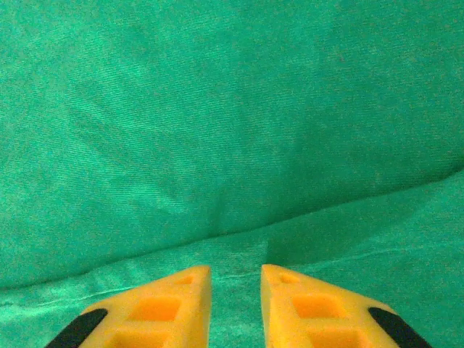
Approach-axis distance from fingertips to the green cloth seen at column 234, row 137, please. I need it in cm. Approx. 2.2 cm.
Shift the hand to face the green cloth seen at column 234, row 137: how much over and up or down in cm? Left: 0.1 cm / up: 4.1 cm.
